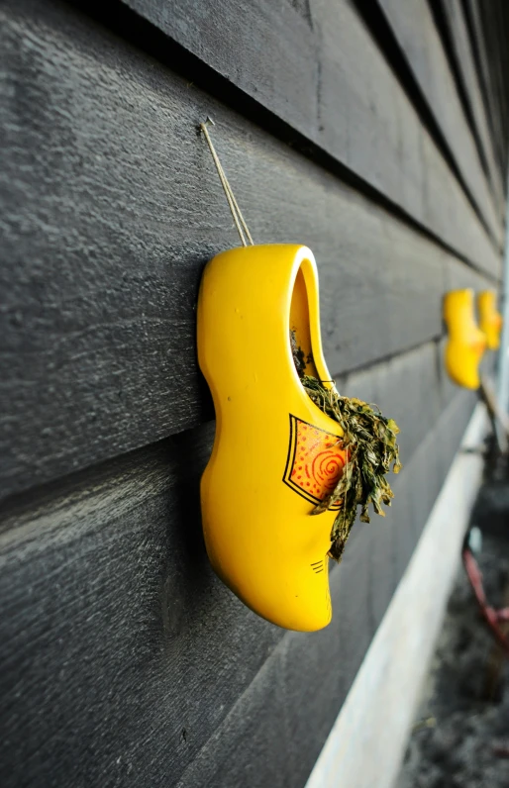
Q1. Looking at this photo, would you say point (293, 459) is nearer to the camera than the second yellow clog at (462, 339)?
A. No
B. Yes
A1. B

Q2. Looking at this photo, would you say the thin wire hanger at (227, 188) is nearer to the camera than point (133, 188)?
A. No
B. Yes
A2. A

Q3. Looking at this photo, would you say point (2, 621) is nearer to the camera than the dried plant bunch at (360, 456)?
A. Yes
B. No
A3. A

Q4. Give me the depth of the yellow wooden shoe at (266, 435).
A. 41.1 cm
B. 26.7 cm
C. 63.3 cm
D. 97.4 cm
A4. C

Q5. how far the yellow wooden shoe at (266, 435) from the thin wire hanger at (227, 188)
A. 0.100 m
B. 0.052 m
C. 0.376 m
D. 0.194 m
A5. D

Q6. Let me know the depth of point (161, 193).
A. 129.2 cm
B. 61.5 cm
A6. B

